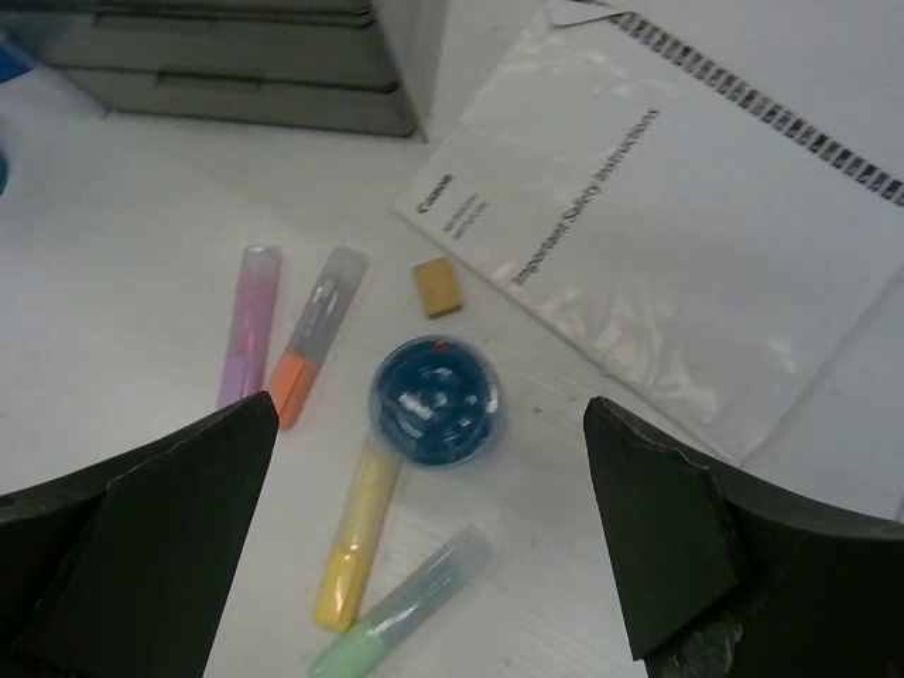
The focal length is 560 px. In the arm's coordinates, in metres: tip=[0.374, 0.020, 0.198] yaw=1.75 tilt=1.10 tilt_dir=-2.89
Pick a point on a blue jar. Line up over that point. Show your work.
Blue jar: at (438, 413)
Where the gripper would land: (473, 433)
Offset right in the picture ≈ -0.017 m
Offset up in the picture ≈ 0.009 m
Picture right, in the arm's axes = (cos(yaw), sin(yaw)) = (cos(1.75), sin(1.75)) = (-0.178, 0.984)
Picture up, in the arm's axes = (-sin(yaw), cos(yaw)) = (-0.984, -0.178)
Move = offset right * picture right + offset up * picture up = -0.017 * (-0.178, 0.984) + 0.009 * (-0.984, -0.178) = (-0.006, -0.018) m
New position = tip + move = (0.374, 0.020) + (-0.006, -0.018) = (0.368, 0.002) m
Distance to move = sqrt((-0.006)^2 + (-0.018)^2) = 0.019 m
Lined up already (within 0.02 m)? 0.019 < 0.02, so yes
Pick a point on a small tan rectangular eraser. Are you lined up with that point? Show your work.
Small tan rectangular eraser: at (438, 283)
Where the gripper would land: (473, 433)
Offset right in the picture ≈ -0.027 m
Offset up in the picture ≈ 0.093 m
Picture right, in the arm's axes = (cos(yaw), sin(yaw)) = (cos(1.75), sin(1.75)) = (-0.178, 0.984)
Picture up, in the arm's axes = (-sin(yaw), cos(yaw)) = (-0.984, -0.178)
Move = offset right * picture right + offset up * picture up = -0.027 * (-0.178, 0.984) + 0.093 * (-0.984, -0.178) = (-0.087, -0.043) m
New position = tip + move = (0.374, 0.020) + (-0.087, -0.043) = (0.287, -0.023) m
Distance to move = sqrt((-0.087)^2 + (-0.043)^2) = 0.097 m
Lined up (within 0.02 m)? 0.097 >= 0.02, so no
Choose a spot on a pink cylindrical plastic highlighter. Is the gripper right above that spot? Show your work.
Pink cylindrical plastic highlighter: at (262, 262)
Where the gripper would land: (473, 433)
Offset right in the picture ≈ -0.143 m
Offset up in the picture ≈ 0.112 m
Picture right, in the arm's axes = (cos(yaw), sin(yaw)) = (cos(1.75), sin(1.75)) = (-0.178, 0.984)
Picture up, in the arm's axes = (-sin(yaw), cos(yaw)) = (-0.984, -0.178)
Move = offset right * picture right + offset up * picture up = -0.143 * (-0.178, 0.984) + 0.112 * (-0.984, -0.178) = (-0.085, -0.161) m
New position = tip + move = (0.374, 0.020) + (-0.085, -0.161) = (0.289, -0.141) m
Distance to move = sqrt((-0.085)^2 + (-0.161)^2) = 0.182 m
Lined up (within 0.02 m)? 0.182 >= 0.02, so no
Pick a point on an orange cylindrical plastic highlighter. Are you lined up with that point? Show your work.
Orange cylindrical plastic highlighter: at (293, 377)
Where the gripper would land: (473, 433)
Offset right in the picture ≈ -0.114 m
Offset up in the picture ≈ 0.036 m
Picture right, in the arm's axes = (cos(yaw), sin(yaw)) = (cos(1.75), sin(1.75)) = (-0.178, 0.984)
Picture up, in the arm's axes = (-sin(yaw), cos(yaw)) = (-0.984, -0.178)
Move = offset right * picture right + offset up * picture up = -0.114 * (-0.178, 0.984) + 0.036 * (-0.984, -0.178) = (-0.015, -0.119) m
New position = tip + move = (0.374, 0.020) + (-0.015, -0.119) = (0.359, -0.099) m
Distance to move = sqrt((-0.015)^2 + (-0.119)^2) = 0.120 m
Lined up (within 0.02 m)? 0.120 >= 0.02, so no
